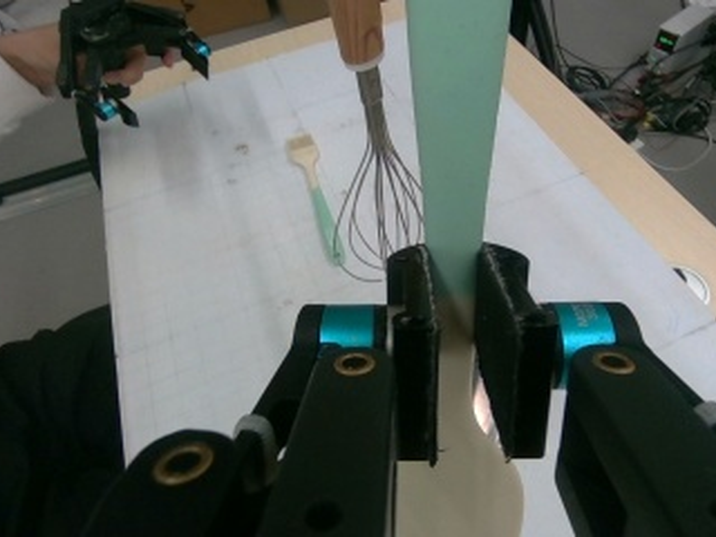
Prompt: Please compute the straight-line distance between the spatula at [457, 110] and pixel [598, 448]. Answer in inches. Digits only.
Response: 2.3

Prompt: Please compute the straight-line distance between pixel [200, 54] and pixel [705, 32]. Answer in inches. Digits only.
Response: 67.1

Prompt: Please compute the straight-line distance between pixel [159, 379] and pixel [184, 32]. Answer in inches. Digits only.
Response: 13.7

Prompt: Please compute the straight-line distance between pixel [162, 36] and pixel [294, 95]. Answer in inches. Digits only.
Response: 7.3

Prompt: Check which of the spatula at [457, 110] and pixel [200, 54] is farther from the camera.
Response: pixel [200, 54]

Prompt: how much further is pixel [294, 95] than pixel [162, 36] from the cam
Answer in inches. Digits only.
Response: 5.7

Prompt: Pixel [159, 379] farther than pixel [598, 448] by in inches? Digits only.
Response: 15.2

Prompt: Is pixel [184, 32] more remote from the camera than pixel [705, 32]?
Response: No.

